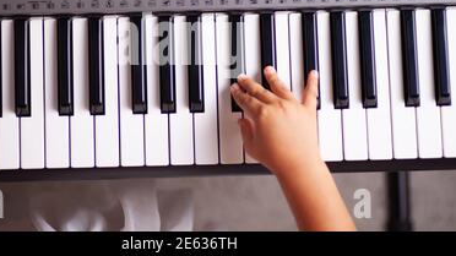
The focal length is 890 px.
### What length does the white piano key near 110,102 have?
14.0 centimeters

